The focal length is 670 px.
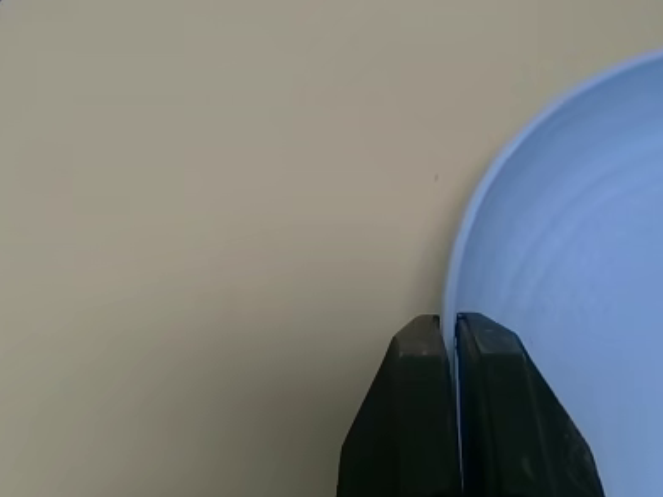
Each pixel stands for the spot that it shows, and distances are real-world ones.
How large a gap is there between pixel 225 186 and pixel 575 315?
0.088 m

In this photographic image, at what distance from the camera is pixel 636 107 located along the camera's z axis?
0.478 feet

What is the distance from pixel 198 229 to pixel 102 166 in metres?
0.031

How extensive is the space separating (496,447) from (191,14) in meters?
0.160

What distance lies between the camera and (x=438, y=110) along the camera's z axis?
178 mm

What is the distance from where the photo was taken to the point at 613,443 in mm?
124

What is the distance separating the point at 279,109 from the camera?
17.9 centimetres

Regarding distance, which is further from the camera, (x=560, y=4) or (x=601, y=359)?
(x=560, y=4)

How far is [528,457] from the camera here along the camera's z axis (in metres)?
0.078

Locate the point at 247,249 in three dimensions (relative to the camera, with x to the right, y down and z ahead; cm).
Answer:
(-1.9, 0.0, 15.9)

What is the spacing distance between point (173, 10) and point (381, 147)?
7.5cm

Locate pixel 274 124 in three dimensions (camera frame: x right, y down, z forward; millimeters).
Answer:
(-14, -32, 177)

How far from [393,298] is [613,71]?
69mm

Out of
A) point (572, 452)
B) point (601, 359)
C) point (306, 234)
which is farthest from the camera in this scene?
point (306, 234)

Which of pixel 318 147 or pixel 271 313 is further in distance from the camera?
pixel 318 147

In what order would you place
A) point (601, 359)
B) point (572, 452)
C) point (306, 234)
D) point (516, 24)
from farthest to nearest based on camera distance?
point (516, 24) > point (306, 234) > point (601, 359) > point (572, 452)

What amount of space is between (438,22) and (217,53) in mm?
63

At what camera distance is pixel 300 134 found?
0.175m

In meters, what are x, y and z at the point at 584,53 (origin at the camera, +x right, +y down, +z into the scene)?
(0.072, -0.056, 0.187)

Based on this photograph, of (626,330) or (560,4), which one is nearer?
(626,330)

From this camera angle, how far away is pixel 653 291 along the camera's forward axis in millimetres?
136

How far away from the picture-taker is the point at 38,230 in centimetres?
16.7

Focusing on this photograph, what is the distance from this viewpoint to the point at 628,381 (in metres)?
0.129
